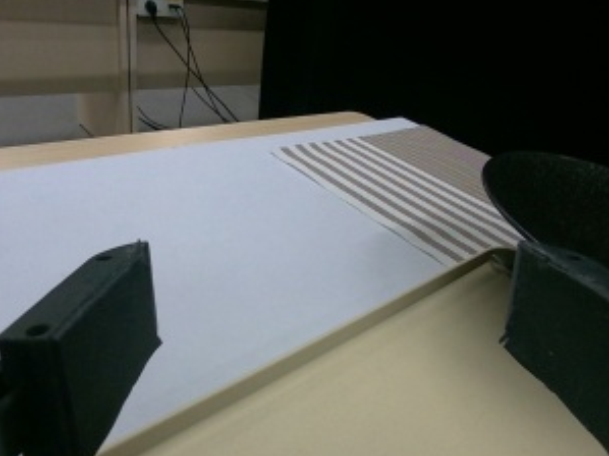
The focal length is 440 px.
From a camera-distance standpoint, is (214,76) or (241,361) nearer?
(241,361)

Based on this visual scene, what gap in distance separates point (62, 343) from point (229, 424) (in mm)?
167

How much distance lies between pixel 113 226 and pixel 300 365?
0.602 ft

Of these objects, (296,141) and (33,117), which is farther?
(33,117)

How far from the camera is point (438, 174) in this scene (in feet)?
1.77

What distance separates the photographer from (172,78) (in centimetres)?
148.2

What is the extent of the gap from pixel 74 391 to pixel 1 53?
1.38 m

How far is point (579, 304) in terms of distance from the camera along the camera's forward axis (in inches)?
3.08

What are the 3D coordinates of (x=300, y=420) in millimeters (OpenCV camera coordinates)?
(-2, 96, 219)

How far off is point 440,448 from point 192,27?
4.928 feet

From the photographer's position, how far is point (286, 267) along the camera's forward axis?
1.080 ft

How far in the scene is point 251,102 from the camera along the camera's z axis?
1.75m

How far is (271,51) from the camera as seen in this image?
4.231 feet

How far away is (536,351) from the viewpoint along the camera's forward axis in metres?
0.09

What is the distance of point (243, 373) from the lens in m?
0.24

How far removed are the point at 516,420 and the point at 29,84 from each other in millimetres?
1391

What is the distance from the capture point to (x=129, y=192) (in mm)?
380

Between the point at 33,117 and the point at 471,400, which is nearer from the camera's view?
the point at 471,400

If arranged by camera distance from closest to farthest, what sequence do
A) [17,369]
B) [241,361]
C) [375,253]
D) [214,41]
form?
[17,369] → [241,361] → [375,253] → [214,41]

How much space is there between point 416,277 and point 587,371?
274mm

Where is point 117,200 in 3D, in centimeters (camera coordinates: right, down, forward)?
(-15.6, -2.3, 36.6)

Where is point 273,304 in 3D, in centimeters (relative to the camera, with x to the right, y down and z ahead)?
(-2.0, 5.0, 29.2)

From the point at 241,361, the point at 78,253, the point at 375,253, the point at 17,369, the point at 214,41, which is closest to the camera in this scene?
the point at 17,369
